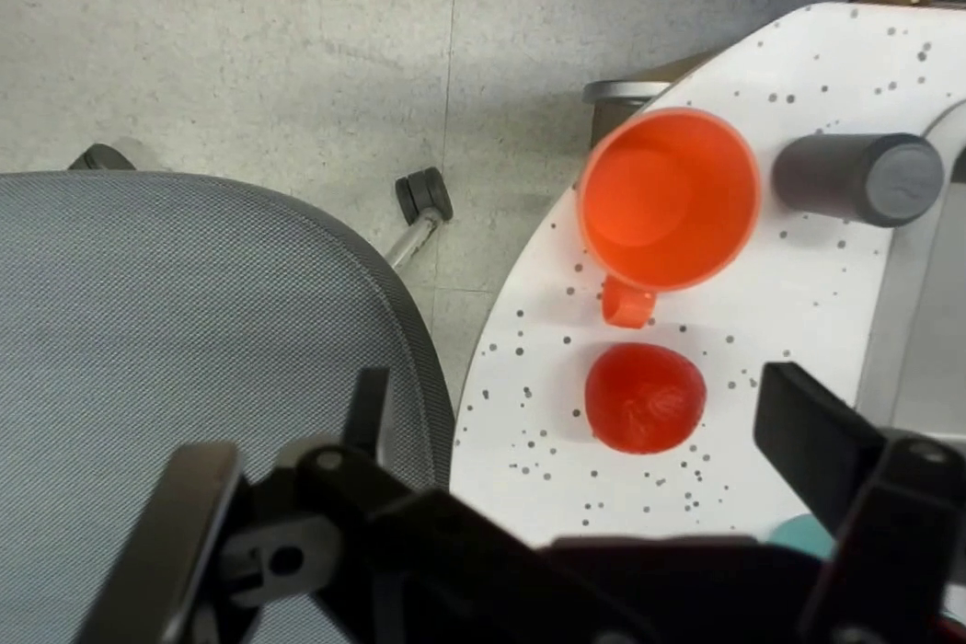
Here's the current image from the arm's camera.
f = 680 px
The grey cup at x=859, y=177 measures 1in across.
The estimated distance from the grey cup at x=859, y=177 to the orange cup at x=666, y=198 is 3in.
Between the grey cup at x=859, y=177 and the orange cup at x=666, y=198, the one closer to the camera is the grey cup.
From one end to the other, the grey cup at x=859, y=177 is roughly 2in.
